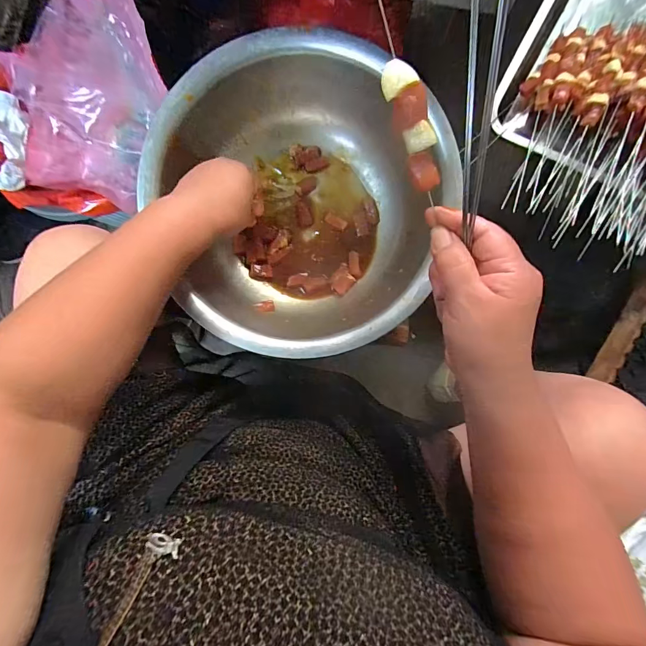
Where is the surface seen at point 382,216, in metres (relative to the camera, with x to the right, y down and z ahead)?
(0.075, -0.135, 0.467)

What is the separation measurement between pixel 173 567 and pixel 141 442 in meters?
0.201

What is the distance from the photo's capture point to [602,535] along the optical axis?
255mm

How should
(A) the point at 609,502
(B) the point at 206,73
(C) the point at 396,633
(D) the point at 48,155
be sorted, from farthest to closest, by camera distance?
(D) the point at 48,155 > (B) the point at 206,73 > (A) the point at 609,502 > (C) the point at 396,633

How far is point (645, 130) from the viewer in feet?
1.310

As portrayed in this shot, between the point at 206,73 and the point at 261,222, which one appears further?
the point at 261,222

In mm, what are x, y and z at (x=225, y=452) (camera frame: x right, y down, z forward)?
(-92, 122, 349)

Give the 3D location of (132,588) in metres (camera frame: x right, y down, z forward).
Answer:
(-0.090, 0.125, 0.174)

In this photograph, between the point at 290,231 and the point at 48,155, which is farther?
the point at 48,155

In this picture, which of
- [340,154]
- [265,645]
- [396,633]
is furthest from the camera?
[340,154]

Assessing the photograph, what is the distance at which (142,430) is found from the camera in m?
0.361

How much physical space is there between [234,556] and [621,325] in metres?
0.542

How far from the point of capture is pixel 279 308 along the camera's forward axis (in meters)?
0.456

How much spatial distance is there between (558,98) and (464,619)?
519 mm

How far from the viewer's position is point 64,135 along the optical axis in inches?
21.85

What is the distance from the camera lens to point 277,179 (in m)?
0.477

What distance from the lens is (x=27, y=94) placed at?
52.8 cm

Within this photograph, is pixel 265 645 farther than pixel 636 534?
No

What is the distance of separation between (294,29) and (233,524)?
430 millimetres

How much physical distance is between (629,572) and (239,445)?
1.035ft

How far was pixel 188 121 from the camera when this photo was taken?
38.8 centimetres

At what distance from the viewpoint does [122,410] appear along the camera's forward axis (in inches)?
13.81

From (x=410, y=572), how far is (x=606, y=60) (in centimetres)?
57.6
